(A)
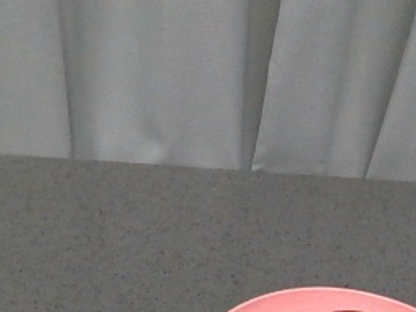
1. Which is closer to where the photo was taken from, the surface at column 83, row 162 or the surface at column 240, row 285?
surface at column 240, row 285
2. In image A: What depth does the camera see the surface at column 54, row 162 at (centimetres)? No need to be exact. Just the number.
71
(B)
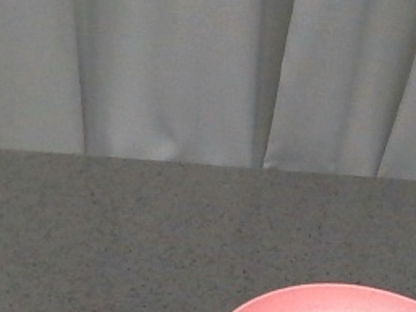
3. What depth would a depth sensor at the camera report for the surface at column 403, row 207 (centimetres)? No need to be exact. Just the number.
67
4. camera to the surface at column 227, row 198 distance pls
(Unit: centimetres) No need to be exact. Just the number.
67
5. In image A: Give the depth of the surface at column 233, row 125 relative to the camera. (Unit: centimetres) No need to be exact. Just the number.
69
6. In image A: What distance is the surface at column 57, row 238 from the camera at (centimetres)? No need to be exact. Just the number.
59
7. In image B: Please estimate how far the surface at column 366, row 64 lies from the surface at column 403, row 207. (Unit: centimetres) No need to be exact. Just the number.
15
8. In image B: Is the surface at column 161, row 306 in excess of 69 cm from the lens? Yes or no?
No.
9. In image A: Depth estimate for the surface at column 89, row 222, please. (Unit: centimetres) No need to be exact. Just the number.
61
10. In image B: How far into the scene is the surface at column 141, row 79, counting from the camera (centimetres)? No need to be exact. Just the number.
69
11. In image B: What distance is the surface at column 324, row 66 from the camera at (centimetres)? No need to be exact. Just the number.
66
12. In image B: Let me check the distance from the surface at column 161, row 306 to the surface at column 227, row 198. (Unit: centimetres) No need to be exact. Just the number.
18
